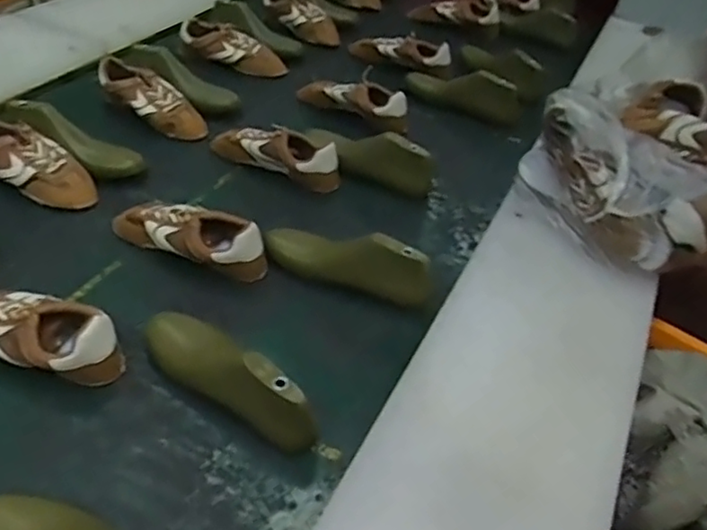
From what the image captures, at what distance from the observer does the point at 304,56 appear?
146.7 centimetres

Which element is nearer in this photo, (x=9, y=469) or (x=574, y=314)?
(x=9, y=469)

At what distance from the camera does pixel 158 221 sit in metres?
0.882

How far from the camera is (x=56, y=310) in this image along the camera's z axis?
2.417ft

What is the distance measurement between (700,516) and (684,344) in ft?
1.097

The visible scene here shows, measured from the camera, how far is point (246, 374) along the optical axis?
2.156ft

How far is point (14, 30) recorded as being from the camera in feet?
4.203

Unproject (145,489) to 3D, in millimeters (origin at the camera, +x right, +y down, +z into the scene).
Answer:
(-207, 223, 647)

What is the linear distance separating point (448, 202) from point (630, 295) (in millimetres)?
341

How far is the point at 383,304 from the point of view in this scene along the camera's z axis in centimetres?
83.9

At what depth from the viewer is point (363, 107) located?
121.2cm

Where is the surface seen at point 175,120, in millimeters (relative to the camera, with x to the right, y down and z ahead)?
(-308, -249, 1123)

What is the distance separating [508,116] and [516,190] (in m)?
0.305

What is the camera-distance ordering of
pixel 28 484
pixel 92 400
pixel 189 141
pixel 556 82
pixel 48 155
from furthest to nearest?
1. pixel 556 82
2. pixel 189 141
3. pixel 48 155
4. pixel 92 400
5. pixel 28 484

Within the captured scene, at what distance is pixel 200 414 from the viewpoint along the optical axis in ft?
2.336

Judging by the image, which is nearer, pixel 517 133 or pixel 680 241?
pixel 680 241

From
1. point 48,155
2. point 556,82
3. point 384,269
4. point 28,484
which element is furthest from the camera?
point 556,82

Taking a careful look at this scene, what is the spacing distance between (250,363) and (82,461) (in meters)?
0.202

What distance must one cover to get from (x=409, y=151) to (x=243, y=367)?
1.663 feet

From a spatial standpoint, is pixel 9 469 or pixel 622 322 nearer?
pixel 9 469

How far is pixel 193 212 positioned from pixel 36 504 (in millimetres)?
408

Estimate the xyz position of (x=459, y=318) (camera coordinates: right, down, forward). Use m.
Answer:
(0.126, 0.063, 0.765)

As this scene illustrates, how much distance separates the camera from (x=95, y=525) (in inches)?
22.94
